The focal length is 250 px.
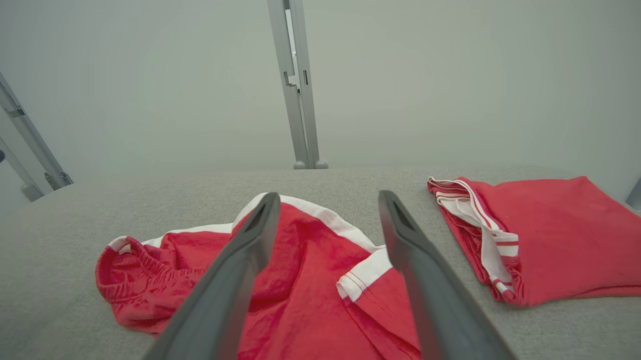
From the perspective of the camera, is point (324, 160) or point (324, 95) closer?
point (324, 95)

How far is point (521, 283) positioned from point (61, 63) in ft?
3.903

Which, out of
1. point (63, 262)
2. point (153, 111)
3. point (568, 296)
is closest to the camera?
point (568, 296)

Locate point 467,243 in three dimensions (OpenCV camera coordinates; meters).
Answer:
(0.152, 0.067, 0.255)

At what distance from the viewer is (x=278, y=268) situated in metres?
0.215

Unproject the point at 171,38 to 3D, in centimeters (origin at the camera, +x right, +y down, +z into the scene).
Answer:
(-40.5, -37.8, 64.0)

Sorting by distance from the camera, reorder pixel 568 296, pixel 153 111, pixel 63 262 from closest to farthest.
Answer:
pixel 568 296 → pixel 63 262 → pixel 153 111

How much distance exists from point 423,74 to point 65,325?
2.453 feet

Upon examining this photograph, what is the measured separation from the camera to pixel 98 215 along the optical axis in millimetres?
380

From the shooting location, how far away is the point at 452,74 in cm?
59.5

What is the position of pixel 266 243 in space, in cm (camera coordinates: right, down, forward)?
(-1.9, 2.2, 8.6)

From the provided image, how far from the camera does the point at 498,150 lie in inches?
26.57

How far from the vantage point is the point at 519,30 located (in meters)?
0.528

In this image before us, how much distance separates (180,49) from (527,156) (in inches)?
39.29

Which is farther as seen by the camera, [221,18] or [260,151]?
[260,151]

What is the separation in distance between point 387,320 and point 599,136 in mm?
830

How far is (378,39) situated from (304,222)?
0.526 meters

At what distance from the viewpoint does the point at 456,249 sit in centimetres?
25.9

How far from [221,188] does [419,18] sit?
21.98 inches

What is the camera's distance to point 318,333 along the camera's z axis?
0.184 m

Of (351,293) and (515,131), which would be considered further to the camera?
(515,131)

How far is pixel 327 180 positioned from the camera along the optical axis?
41.3 cm

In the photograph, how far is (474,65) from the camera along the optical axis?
57.8 centimetres
